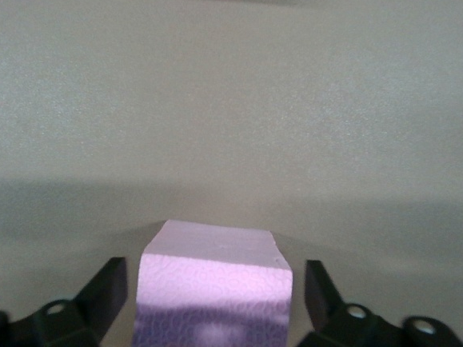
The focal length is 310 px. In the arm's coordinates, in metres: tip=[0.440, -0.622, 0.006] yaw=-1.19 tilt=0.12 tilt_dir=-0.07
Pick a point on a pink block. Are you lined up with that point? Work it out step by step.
Pink block: pixel (215, 283)
Spot straight below the gripper: (216, 275)
Offset right in the image ~ 0.001 m
Offset up in the image ~ 0.016 m, ignoring height (the point only appears below the landing spot because of the viewpoint)
Image right, in the arm's axes = (cos(yaw), sin(yaw)) = (cos(-1.19), sin(-1.19)) = (0.372, -0.928)
Image up, in the arm's axes = (-sin(yaw), cos(yaw)) = (0.928, 0.372)
Move = offset right * image right + offset up * image up = 0.001 * (0.372, -0.928) + 0.016 * (0.928, 0.372) = (0.015, 0.005) m
New position = tip + move = (0.440, -0.622) + (0.015, 0.005) = (0.455, -0.617) m
Length of the move = sqrt(0.015**2 + 0.005**2) = 0.016 m
Lined up (within 0.02 m)? 0.016 < 0.02, so yes
